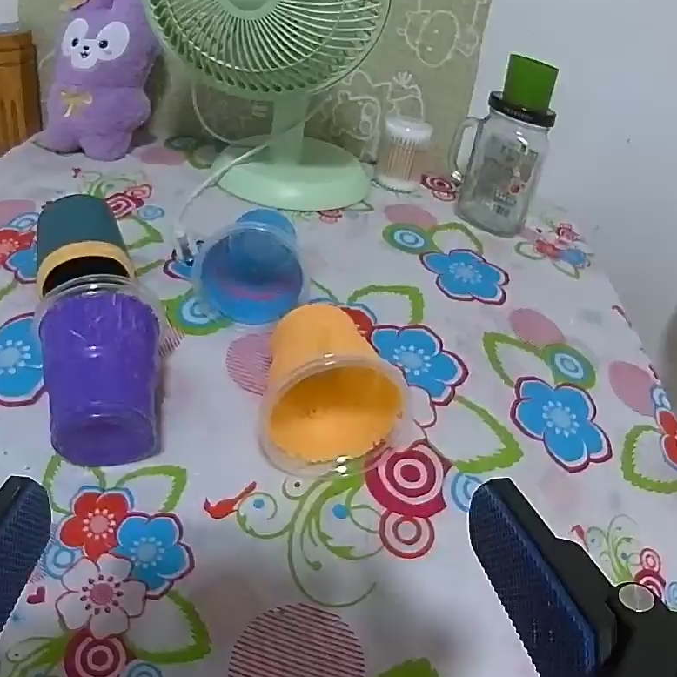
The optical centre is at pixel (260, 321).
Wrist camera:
**Question:** If the camera's axes are x forward, y left, z up, what are the coordinates of the purple plush toy relative to the camera, in cm?
**Answer:** (55.1, 18.4, 25.5)

